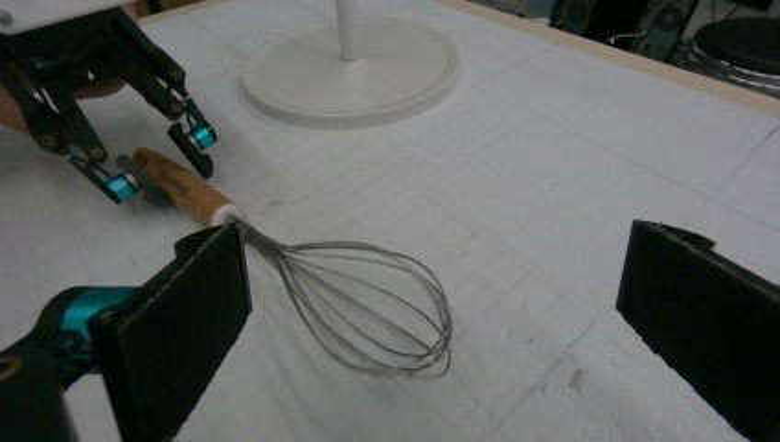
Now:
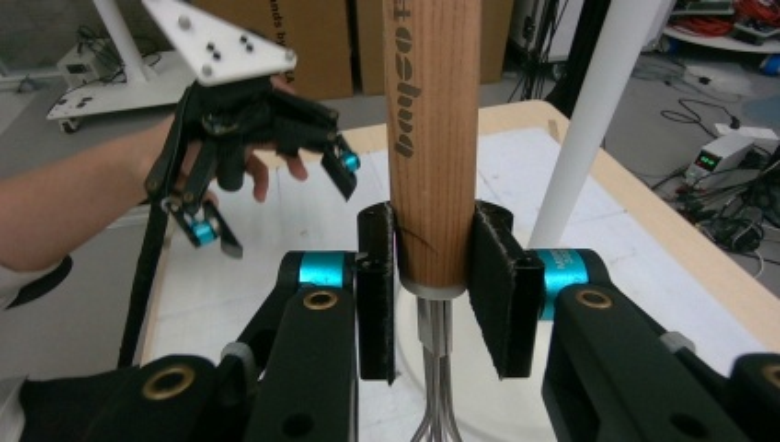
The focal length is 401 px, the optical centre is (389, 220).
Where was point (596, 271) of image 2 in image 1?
on the gripper
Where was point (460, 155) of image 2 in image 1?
moved
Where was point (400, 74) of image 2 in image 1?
moved
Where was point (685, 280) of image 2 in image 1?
[479, 20]
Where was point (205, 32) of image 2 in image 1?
out of view
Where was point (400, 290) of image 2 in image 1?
[244, 69]
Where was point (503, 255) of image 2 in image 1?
on the gripper
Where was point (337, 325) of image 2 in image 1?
on the gripper
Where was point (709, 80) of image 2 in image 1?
out of view
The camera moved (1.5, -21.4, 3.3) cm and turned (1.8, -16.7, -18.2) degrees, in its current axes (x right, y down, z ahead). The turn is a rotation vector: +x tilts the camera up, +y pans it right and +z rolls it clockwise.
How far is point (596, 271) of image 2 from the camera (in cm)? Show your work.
In image 1: it moves with the camera, so can't triangulate
Estimated depth ~ 7.4 cm
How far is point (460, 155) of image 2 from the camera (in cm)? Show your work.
In image 1: it moved, so can't triangulate
Estimated depth ~ 8.2 cm
